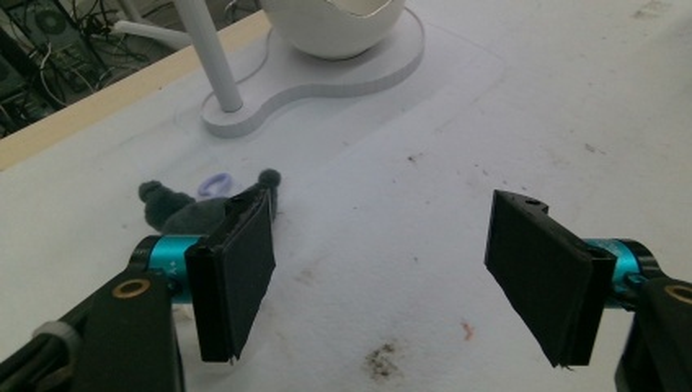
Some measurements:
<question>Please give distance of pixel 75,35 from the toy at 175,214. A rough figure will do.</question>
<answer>That's roughly 148 centimeters.</answer>
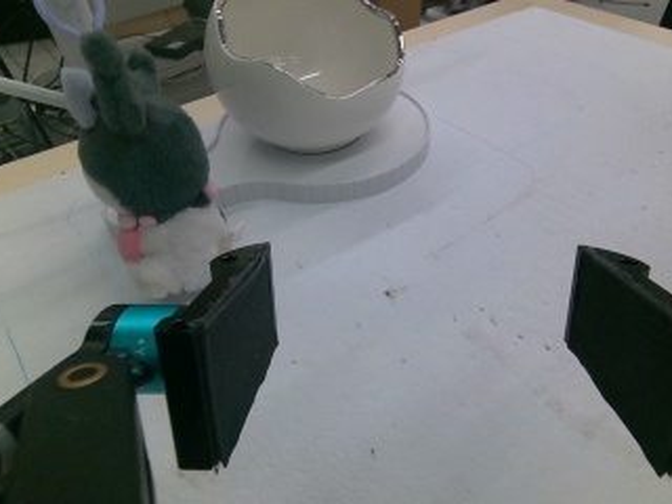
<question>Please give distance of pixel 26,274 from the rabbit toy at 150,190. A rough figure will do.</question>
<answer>That's roughly 12 centimeters.</answer>
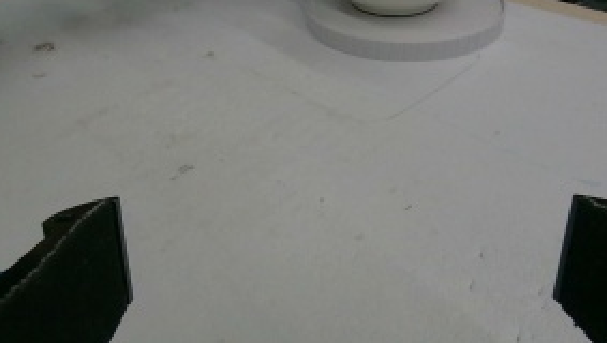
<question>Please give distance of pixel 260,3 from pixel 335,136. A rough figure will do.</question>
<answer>That's roughly 23 centimeters.</answer>
